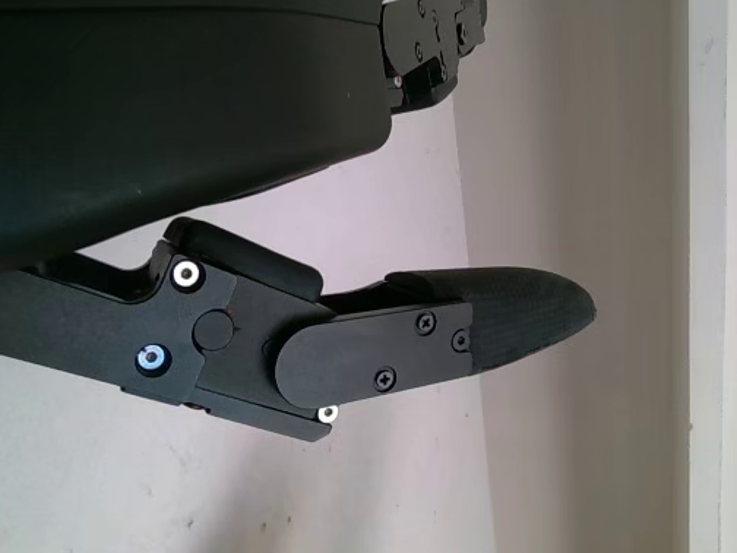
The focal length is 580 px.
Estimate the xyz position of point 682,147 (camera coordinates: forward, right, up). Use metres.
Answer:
(0.435, 0.234, 0.097)

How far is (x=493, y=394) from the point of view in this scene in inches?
22.29

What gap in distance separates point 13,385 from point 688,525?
56.6cm

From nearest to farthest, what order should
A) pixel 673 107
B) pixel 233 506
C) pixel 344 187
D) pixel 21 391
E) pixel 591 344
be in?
1. pixel 21 391
2. pixel 233 506
3. pixel 344 187
4. pixel 673 107
5. pixel 591 344

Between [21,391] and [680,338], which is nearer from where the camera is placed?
[21,391]

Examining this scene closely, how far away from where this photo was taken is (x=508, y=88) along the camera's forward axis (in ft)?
1.583

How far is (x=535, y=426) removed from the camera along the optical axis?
0.566 meters

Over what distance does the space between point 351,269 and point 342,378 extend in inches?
9.52

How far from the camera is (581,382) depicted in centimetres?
53.9

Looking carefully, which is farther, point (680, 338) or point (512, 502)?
point (512, 502)

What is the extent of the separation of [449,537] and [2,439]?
408 mm

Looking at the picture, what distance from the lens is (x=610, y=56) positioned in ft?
1.485

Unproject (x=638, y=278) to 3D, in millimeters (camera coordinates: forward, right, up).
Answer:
(495, 228, -2)

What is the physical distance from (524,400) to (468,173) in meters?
0.224

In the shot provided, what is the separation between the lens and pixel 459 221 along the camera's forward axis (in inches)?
20.20

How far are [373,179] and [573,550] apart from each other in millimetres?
462

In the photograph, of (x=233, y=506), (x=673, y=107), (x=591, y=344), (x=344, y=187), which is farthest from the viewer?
(x=591, y=344)

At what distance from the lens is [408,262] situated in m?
0.404

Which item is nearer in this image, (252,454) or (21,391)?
(21,391)

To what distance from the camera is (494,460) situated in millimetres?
588

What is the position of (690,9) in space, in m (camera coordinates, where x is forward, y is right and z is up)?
(0.398, 0.220, 0.183)

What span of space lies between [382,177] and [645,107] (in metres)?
0.235

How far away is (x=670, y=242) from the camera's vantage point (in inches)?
18.73
